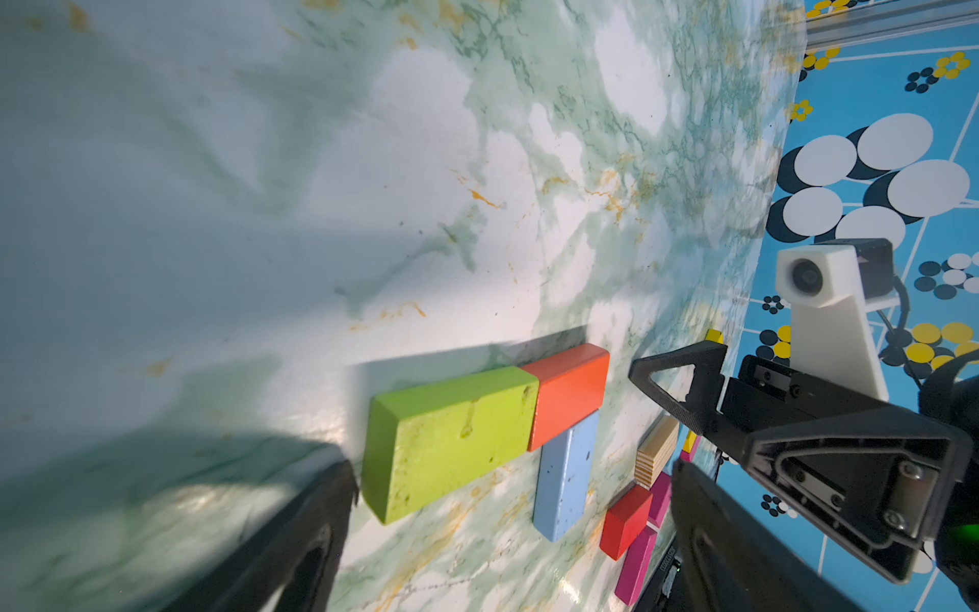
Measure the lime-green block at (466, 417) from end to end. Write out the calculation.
True size ~ 6.4 cm
Endpoints: (362, 470), (538, 382)
Size in the image = sqrt((538 - 362)**2 + (470 - 382)**2) = 197 px
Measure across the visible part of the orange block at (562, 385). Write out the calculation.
True size ~ 3.3 cm
Endpoints: (552, 356), (576, 423)
Size in the image = sqrt((576 - 552)**2 + (423 - 356)**2) = 71 px
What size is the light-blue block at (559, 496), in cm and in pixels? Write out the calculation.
True size ~ 5.8 cm
Endpoints: (553, 541), (571, 427)
Size in the image = sqrt((571 - 553)**2 + (541 - 427)**2) = 115 px
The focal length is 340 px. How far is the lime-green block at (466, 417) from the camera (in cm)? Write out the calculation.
Depth = focal length * true size / size in the image = 340 * 6.4 / 197 = 11.0 cm
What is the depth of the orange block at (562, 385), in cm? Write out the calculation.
Depth = focal length * true size / size in the image = 340 * 3.3 / 71 = 15.8 cm
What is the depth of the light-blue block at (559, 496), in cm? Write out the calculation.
Depth = focal length * true size / size in the image = 340 * 5.8 / 115 = 17.1 cm
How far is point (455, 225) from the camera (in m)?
0.108
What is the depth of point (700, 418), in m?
0.256
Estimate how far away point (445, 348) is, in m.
0.115
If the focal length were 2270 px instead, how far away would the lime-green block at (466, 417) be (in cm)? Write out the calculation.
Depth = focal length * true size / size in the image = 2270 * 6.4 / 197 = 73.7 cm
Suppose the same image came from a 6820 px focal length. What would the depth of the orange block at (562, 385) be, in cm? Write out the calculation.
Depth = focal length * true size / size in the image = 6820 * 3.3 / 71 = 317.0 cm
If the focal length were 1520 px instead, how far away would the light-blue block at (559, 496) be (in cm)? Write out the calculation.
Depth = focal length * true size / size in the image = 1520 * 5.8 / 115 = 76.7 cm
